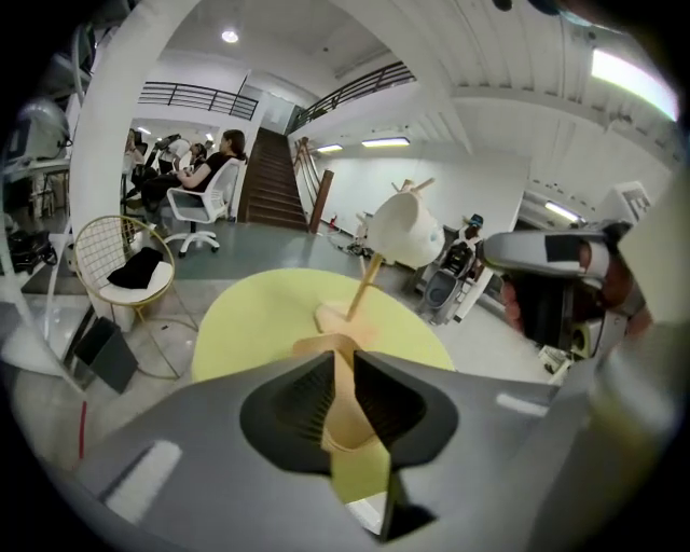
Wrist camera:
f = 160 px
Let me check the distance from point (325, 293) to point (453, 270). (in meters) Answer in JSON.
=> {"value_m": 1.72}
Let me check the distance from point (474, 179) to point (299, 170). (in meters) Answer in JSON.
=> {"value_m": 4.29}
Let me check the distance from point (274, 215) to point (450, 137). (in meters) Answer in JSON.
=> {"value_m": 3.50}
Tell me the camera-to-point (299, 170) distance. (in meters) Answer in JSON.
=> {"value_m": 4.09}
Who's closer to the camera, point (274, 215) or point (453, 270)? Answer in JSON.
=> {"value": "point (453, 270)"}
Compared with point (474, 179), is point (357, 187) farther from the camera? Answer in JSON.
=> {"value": true}
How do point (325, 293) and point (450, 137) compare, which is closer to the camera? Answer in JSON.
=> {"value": "point (325, 293)"}
